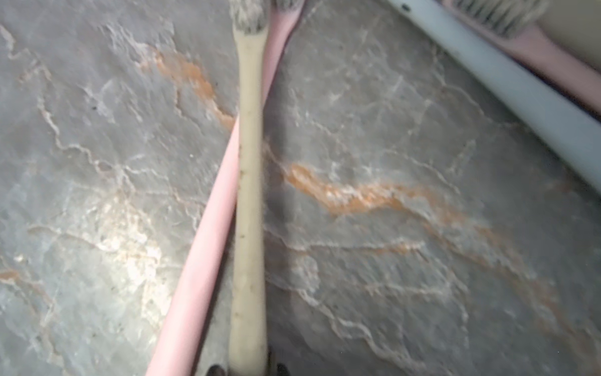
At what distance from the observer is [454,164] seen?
4.03 inches

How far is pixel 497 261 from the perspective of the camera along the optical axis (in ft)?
0.34

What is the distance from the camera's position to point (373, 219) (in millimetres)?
102

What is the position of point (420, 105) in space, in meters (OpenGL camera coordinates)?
(0.033, 0.021, -0.103)

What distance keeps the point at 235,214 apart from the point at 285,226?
15 mm

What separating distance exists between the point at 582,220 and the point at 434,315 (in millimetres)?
44

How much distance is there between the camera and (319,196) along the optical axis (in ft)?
0.33

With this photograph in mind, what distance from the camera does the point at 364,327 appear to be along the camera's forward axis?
0.332ft

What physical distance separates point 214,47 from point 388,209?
68 mm

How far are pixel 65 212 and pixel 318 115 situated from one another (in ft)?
0.28

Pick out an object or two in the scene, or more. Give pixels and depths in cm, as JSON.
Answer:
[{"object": "pink toothbrush", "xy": [201, 267], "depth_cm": 9.5}, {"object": "beige toothbrush", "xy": [250, 194], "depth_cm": 9.0}]

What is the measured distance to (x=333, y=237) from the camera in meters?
0.10

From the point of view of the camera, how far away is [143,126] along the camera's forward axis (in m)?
0.10

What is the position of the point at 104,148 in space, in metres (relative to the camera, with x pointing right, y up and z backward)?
(-0.063, 0.012, -0.100)

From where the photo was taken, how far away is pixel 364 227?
10.2 cm
